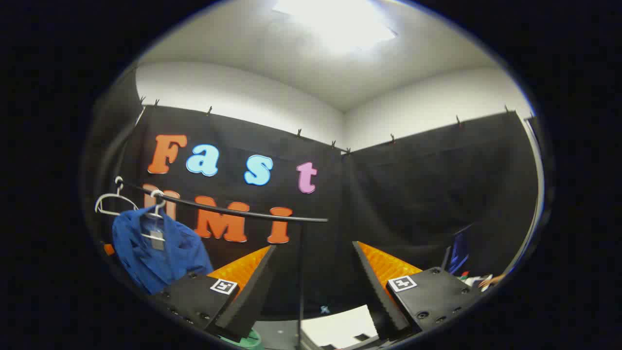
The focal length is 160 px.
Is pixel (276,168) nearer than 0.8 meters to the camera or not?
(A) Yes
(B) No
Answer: B
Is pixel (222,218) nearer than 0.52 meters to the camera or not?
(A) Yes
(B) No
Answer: B
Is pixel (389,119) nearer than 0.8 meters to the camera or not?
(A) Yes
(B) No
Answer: B
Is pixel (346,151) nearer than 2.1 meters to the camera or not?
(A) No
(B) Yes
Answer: B
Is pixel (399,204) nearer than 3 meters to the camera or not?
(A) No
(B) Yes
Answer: B
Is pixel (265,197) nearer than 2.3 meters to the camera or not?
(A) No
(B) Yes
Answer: B
